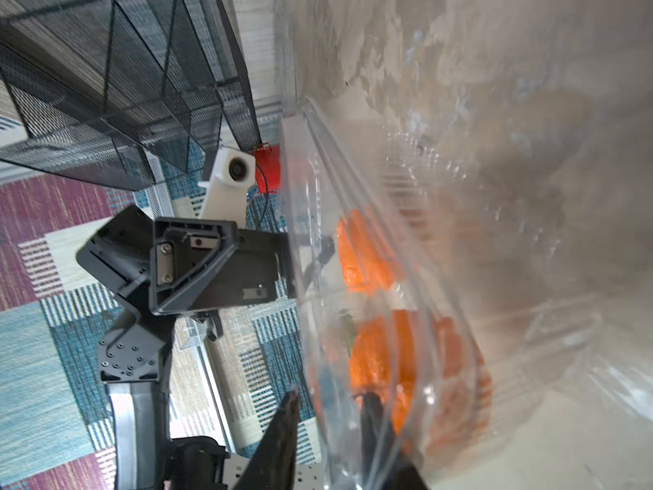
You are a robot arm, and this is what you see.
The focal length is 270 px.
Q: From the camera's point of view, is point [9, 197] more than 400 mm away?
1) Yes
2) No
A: 1
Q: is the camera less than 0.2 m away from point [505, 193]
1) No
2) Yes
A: 2
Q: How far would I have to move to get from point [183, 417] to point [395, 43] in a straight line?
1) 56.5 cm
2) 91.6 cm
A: 2
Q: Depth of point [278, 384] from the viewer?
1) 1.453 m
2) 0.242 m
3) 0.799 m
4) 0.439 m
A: 3
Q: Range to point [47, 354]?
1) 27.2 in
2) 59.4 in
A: 1
